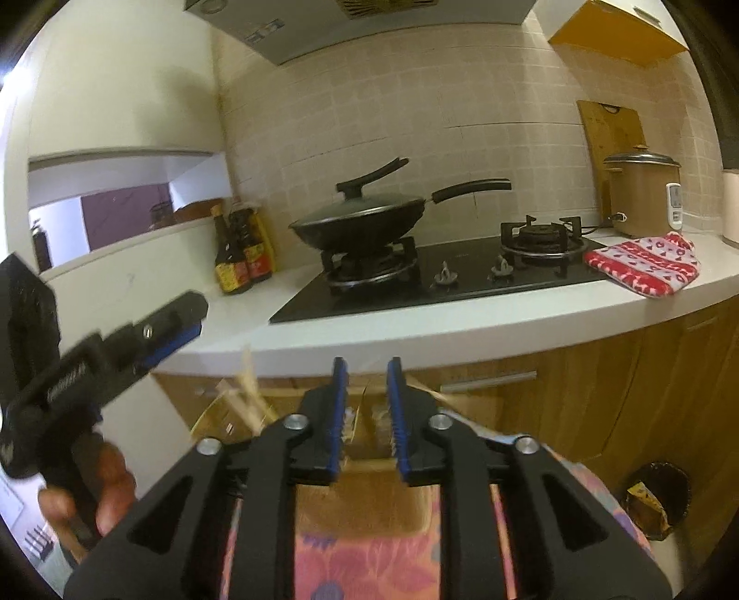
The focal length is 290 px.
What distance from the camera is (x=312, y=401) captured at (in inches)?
3.60

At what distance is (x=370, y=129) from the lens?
2.551 feet

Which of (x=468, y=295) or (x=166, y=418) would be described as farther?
(x=166, y=418)

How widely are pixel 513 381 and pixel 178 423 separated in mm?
747

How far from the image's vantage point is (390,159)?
80.6cm

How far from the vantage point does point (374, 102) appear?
0.740m

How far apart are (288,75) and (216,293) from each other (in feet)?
2.588

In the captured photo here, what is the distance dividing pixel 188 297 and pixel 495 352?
0.337 metres

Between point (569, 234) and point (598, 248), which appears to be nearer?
point (598, 248)

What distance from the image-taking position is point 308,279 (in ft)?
2.480

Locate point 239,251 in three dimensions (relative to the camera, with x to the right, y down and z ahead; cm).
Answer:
(-38.9, -14.7, 78.1)

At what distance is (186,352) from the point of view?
44.2 centimetres

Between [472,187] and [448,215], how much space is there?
32.0cm

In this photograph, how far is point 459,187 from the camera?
53.3 cm

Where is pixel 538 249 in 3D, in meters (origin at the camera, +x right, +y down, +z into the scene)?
(0.357, -0.106, 0.514)

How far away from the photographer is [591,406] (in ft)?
1.189

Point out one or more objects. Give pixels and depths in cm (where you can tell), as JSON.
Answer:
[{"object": "bin", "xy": [655, 498]}, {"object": "blurred basket", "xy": [364, 498], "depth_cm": 16.6}]

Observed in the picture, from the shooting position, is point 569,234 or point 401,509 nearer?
point 401,509
